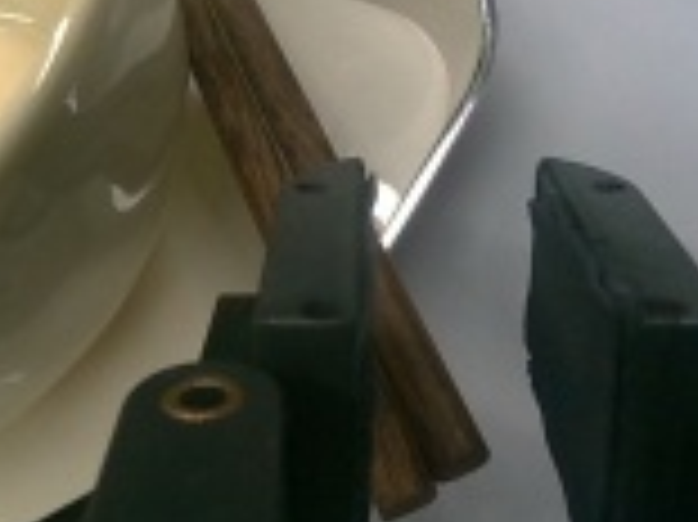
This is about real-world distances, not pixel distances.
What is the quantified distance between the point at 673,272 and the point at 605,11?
0.310ft

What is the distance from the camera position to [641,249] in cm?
8.4

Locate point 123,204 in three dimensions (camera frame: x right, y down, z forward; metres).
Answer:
(-0.026, -0.007, 0.115)

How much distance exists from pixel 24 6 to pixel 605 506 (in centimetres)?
12.5

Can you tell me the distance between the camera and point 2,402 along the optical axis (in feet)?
0.402

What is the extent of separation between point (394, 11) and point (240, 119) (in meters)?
0.039

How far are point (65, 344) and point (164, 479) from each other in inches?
2.56

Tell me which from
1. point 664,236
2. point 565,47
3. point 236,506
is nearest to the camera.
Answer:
point 236,506

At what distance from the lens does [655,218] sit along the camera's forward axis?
0.090 metres

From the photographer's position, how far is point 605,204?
0.303 feet

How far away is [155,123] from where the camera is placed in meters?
0.118

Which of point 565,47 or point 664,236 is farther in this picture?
point 565,47

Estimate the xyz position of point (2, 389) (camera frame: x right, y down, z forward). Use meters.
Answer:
(-0.041, 0.015, 0.118)

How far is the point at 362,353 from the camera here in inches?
3.07

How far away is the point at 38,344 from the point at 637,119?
0.314 ft

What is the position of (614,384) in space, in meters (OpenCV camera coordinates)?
(0.021, 0.009, 0.076)

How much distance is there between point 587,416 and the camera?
0.083 meters

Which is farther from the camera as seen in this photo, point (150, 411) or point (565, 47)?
point (565, 47)

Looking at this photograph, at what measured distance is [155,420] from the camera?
68 mm

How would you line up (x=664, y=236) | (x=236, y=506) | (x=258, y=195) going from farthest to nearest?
(x=258, y=195)
(x=664, y=236)
(x=236, y=506)

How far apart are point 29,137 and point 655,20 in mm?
112

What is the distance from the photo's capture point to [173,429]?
68 millimetres
